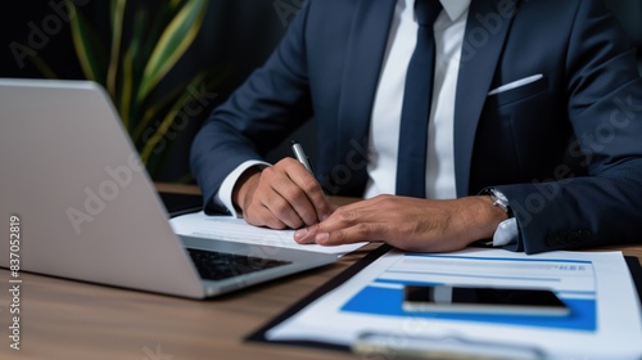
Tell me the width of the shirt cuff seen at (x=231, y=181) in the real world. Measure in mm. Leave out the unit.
66
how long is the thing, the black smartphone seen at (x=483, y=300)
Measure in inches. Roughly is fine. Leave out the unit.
5
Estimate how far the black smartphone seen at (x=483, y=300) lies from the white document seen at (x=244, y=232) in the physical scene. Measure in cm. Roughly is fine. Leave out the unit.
38
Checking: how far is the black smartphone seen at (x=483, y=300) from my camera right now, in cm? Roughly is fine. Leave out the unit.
99
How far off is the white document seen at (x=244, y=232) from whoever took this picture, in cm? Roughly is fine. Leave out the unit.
130
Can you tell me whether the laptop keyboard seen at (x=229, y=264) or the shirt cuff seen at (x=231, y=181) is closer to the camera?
laptop keyboard
